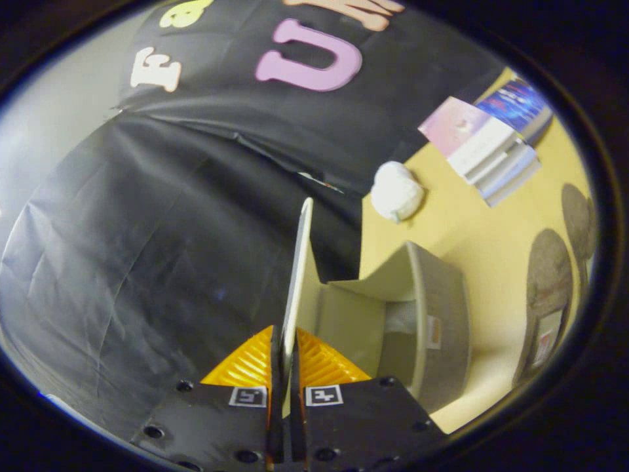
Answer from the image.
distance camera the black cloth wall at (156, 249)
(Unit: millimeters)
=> 490 mm
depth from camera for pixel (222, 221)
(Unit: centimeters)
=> 60.7 cm
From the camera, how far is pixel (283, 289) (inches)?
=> 23.9 in
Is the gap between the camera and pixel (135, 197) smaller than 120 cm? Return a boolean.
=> True
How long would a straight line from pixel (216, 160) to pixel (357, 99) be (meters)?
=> 0.575 m
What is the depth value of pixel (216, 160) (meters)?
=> 0.717 m
